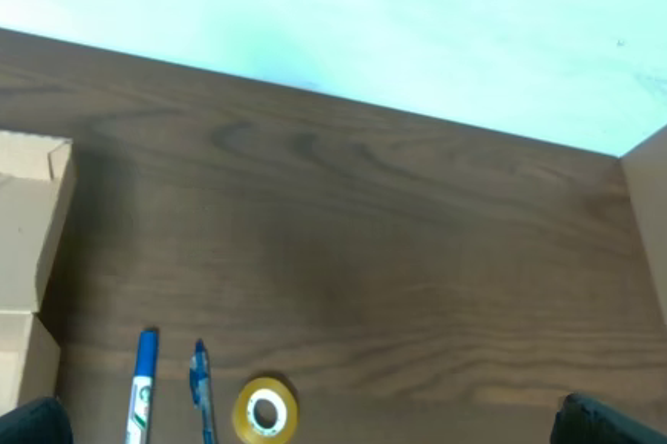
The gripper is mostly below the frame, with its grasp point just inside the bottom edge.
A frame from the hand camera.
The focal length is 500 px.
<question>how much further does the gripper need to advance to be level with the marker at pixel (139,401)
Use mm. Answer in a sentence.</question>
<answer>The forward offset of the marker at pixel (139,401) from the gripper's fingertips along the gripper's axis is 241 mm.</answer>
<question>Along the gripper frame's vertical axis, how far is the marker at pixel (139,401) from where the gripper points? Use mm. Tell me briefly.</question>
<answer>It's 202 mm down in the gripper's frame.</answer>
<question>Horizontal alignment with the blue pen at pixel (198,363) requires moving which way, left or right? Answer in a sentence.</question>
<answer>With the gripper as reference, the blue pen at pixel (198,363) sits to the left.</answer>
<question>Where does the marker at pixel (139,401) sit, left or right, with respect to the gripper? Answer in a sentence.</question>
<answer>Aligning the TCP with the marker at pixel (139,401) requires a shift to the left.</answer>
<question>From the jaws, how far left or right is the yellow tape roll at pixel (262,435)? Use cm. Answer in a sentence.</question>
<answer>Lining my fingers up with the yellow tape roll at pixel (262,435) takes a sideways move of 3.9 cm to the left.</answer>
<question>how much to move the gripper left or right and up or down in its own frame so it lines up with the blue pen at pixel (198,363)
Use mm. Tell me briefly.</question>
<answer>Go 97 mm to the left and 194 mm down.</answer>
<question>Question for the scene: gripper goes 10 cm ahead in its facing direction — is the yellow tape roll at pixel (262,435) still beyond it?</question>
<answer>yes</answer>
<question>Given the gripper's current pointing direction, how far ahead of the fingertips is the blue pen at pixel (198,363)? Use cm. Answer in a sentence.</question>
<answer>The approach-axis offset between the TCP and the blue pen at pixel (198,363) is 28.1 cm.</answer>
